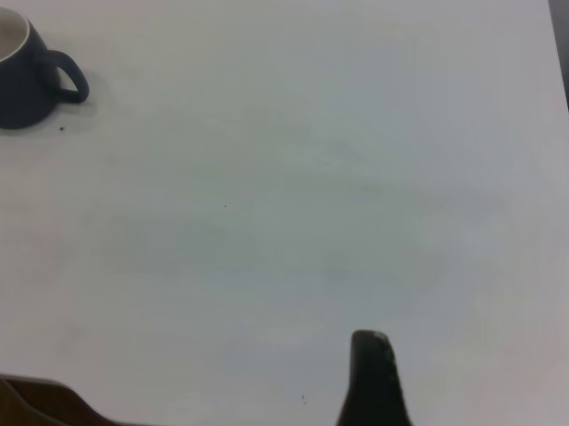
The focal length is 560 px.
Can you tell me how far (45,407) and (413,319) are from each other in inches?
11.84

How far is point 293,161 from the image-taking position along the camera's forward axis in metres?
0.55

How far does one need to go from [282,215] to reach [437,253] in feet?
0.47

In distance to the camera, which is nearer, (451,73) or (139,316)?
(139,316)

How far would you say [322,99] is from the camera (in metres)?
0.59

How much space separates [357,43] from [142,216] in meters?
0.31

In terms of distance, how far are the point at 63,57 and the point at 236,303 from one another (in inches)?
10.78

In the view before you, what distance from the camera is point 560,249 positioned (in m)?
0.52

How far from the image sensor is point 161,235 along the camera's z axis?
50.7cm

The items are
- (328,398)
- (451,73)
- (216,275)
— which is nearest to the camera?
(328,398)

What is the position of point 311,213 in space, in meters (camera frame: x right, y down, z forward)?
(0.025, 0.000, 0.525)

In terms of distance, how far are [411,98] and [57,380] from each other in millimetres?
428

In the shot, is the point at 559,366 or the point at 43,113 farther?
the point at 43,113

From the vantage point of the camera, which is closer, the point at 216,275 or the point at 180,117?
the point at 216,275

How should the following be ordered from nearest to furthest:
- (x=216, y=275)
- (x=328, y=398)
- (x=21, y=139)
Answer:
(x=328, y=398) → (x=216, y=275) → (x=21, y=139)

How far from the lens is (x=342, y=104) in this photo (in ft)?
1.93

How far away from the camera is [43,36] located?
24.32 inches

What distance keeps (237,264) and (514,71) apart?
0.38 m

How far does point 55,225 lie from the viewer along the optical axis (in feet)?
1.66

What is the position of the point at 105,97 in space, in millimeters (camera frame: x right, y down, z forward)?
(-184, -119, 580)

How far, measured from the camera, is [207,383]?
0.45m

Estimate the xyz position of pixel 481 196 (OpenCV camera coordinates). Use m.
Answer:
(0.187, -0.016, 0.541)

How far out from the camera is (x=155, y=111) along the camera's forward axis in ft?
1.88
